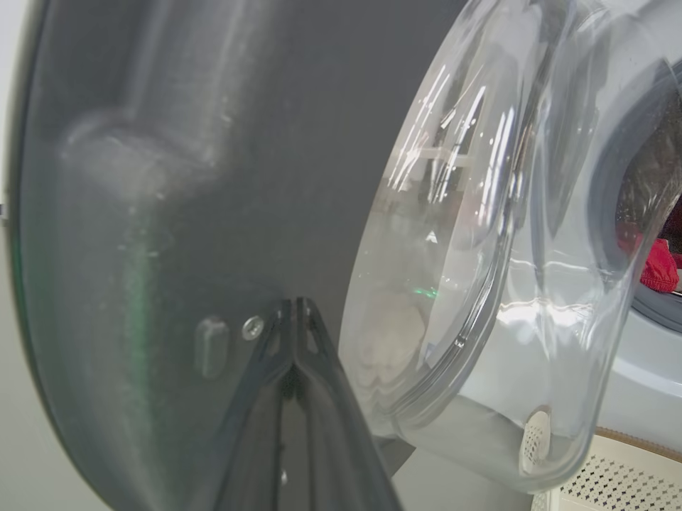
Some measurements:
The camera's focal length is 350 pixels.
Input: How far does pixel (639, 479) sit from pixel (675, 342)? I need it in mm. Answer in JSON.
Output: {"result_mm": 206}
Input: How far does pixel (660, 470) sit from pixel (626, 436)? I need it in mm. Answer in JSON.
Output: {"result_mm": 60}
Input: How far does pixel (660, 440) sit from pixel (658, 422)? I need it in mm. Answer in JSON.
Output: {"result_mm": 32}
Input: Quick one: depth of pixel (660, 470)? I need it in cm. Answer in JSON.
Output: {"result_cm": 46.9}
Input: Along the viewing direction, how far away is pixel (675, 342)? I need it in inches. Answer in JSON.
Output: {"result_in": 17.0}
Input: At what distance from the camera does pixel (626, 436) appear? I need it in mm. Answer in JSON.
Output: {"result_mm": 478}
